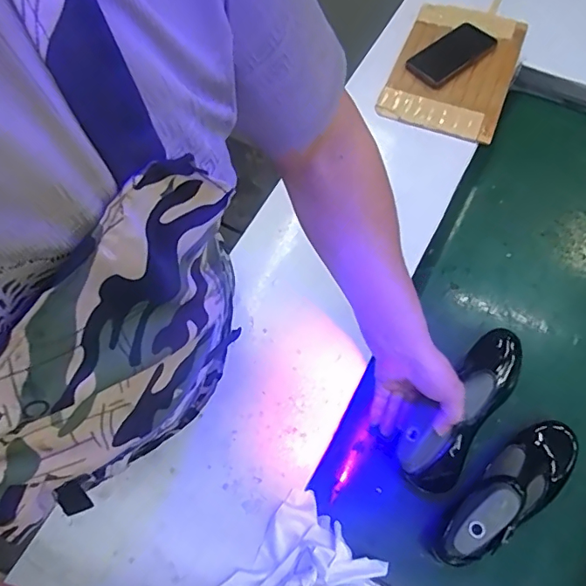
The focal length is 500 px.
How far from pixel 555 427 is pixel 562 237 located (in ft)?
1.048

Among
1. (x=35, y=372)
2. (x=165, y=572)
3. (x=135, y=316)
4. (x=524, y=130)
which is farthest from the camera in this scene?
(x=524, y=130)

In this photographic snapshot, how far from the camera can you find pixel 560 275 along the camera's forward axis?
0.760 metres

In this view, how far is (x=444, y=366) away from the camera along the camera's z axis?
53.4 cm

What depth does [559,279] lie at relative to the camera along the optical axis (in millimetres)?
756

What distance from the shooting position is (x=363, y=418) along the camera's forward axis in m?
0.654

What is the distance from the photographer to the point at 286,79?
12.87 inches

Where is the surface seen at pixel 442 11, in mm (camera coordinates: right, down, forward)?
(292, -546, 973)

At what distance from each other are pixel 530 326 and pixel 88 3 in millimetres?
693

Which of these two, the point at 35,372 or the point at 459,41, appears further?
the point at 459,41

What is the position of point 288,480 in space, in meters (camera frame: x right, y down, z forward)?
(-0.004, 0.219, 0.587)

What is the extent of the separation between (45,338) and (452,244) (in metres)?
0.672

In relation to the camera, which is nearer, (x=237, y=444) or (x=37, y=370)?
(x=37, y=370)

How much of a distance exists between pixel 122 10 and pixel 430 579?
0.621m

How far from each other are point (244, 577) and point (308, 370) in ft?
0.797

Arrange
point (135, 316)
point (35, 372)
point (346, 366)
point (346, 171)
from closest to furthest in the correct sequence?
point (35, 372) → point (135, 316) → point (346, 171) → point (346, 366)

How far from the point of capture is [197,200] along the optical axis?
27.4 centimetres

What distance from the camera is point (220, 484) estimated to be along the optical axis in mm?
592

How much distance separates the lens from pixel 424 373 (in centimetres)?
52.7

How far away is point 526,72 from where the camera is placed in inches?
36.32

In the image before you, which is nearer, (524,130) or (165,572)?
(165,572)

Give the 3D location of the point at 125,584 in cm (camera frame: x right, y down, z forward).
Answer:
(-18.0, 31.6, 55.2)

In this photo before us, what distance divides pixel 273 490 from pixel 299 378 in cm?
13.8
